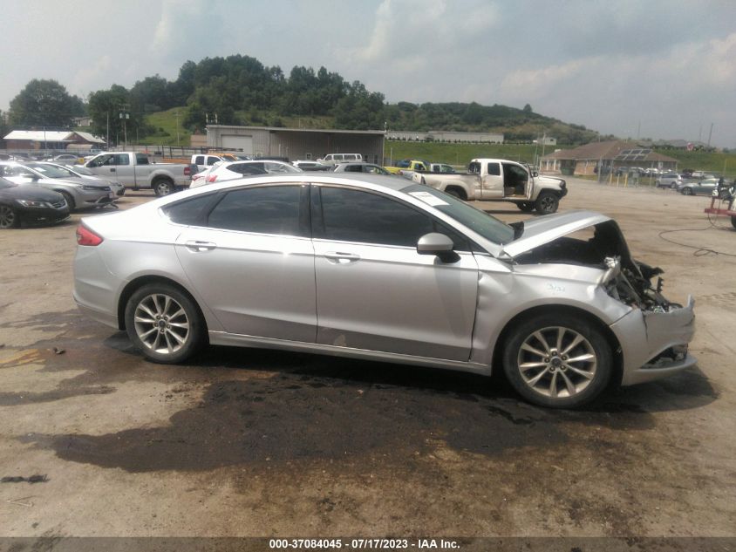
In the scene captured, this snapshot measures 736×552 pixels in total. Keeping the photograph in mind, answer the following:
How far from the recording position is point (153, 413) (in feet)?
13.1

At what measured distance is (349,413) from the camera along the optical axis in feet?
13.2

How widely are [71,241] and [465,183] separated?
1327 centimetres

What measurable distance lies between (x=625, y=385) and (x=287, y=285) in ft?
8.68

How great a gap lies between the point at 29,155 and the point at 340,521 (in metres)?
66.7

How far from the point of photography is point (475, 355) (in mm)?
4121

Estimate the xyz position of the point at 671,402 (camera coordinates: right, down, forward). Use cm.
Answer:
(233, 97, 433)

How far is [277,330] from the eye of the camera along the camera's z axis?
453cm

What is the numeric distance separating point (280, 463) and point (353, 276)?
58.1 inches

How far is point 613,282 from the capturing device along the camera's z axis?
412 centimetres

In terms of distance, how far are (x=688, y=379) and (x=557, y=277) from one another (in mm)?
1861

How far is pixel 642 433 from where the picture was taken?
3.81 metres

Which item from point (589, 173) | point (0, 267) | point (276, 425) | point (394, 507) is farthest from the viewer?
point (589, 173)

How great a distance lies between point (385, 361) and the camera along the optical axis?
4363mm

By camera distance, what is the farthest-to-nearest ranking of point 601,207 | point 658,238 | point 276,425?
point 601,207 → point 658,238 → point 276,425

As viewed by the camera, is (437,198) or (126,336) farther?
(126,336)

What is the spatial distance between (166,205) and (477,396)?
3086mm

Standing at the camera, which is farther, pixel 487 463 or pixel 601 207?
pixel 601 207

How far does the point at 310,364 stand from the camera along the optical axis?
16.2ft

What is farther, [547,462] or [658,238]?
[658,238]

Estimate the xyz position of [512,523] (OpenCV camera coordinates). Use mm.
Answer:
(729, 1251, 2857)

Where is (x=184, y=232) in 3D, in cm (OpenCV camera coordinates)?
(-154, -37, 474)

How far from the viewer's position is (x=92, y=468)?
3.32 m
